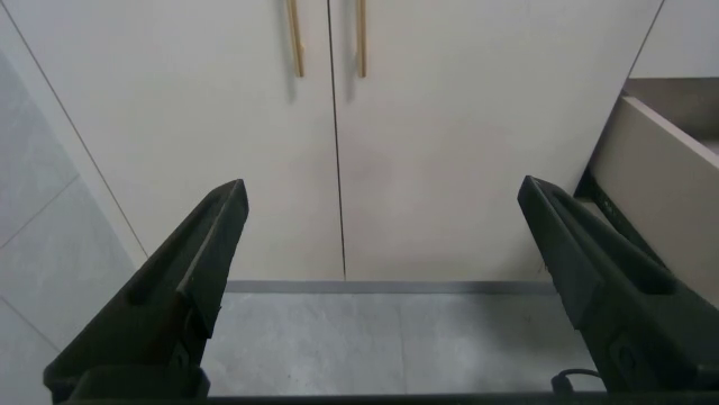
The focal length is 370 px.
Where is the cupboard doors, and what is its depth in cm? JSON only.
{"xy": [449, 135], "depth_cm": 55.9}
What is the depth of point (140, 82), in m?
0.51
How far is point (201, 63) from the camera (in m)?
0.49
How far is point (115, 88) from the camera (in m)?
0.51
